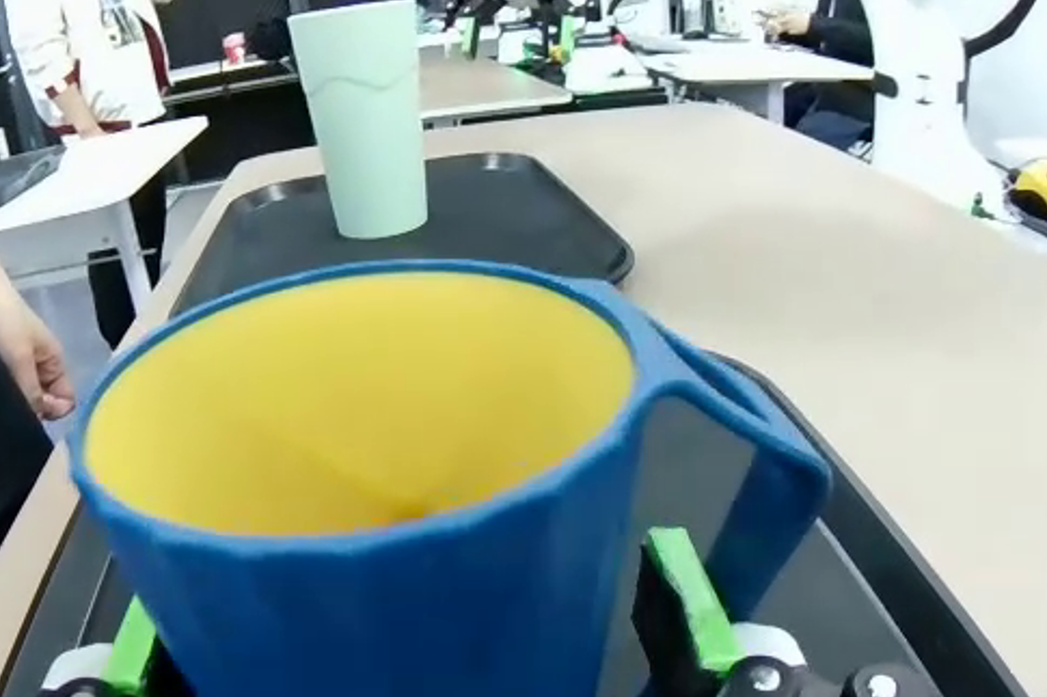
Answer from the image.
If someone wrongly assumed the blue mug and the mint-green cup were equally far from the camera, would they underestimate or overestimate how big the mint-green cup is compared with the blue mug? underestimate
With the camera held level facing south, which way from centre lies the blue mug, east or west? east
Would the mint-green cup survive a crop that discards the left half of the image? no
Which of the mint-green cup or the blue mug could a straight wire from the camera reach using the shorter length? the blue mug
With y measured upward from the image's bottom edge, which of the blue mug or the mint-green cup comes first when sorting by y descending? the mint-green cup
If the two vertical halves of the frame changed places, would the mint-green cup be found to the right of the centre line? yes
